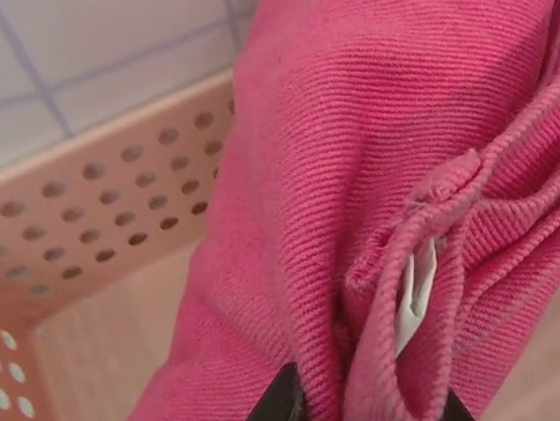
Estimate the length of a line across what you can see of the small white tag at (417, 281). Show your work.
Real size ≈ 1.7 cm
Opposite edges: (402, 350), (426, 242)
Size in pixels = sqrt((426 - 402)^2 + (350 - 242)^2) = 111 px
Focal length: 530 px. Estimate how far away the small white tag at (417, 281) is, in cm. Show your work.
Depth = focal length * real size / size in pixels = 530 * 1.7 / 111 = 8.1 cm
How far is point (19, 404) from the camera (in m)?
0.188
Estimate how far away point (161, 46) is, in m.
0.186
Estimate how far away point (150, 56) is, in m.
0.186
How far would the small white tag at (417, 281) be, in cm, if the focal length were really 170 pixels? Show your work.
Depth = focal length * real size / size in pixels = 170 * 1.7 / 111 = 2.6 cm
